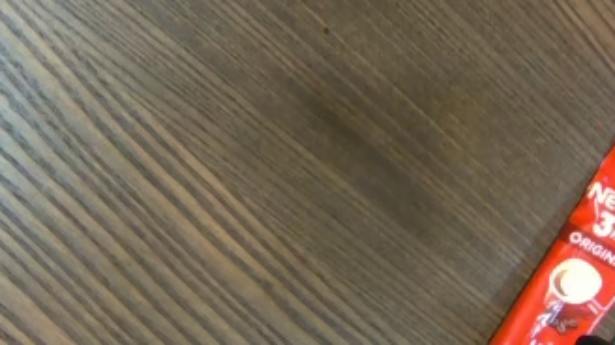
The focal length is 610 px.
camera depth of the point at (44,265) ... 21.2 cm
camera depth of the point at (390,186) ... 22.1 cm
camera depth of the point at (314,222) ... 22.1 cm
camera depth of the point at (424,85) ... 21.3 cm
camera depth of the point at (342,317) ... 23.3 cm
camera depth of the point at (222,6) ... 19.6 cm
